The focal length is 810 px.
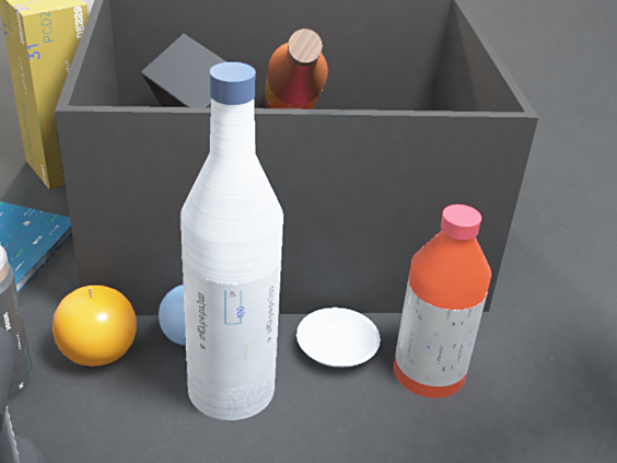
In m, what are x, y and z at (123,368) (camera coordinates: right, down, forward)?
(-0.166, 0.123, 0.723)

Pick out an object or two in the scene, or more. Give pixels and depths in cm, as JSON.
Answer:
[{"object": "bowl", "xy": [338, 337], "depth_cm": 76.7}, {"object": "box", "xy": [42, 65], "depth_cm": 86.2}, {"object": "bottle", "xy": [231, 261], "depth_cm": 58.2}]

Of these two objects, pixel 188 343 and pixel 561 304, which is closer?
pixel 188 343

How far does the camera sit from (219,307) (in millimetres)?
608

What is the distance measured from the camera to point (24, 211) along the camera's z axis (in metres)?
0.889

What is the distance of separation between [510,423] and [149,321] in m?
0.346

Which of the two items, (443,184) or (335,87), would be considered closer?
(443,184)

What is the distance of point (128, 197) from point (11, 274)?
0.117 m

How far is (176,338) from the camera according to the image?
726 millimetres

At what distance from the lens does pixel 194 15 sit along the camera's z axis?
0.910 m

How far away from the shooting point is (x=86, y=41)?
759mm

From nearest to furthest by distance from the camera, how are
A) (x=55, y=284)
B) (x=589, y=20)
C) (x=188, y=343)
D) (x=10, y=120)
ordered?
1. (x=188, y=343)
2. (x=55, y=284)
3. (x=10, y=120)
4. (x=589, y=20)

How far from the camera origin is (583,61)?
1343 millimetres

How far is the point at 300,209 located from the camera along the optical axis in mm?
723

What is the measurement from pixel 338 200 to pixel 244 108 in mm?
201

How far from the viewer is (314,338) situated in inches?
30.04

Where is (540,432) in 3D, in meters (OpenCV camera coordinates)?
(0.199, 0.173, 0.692)

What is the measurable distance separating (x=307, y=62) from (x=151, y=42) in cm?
27.4
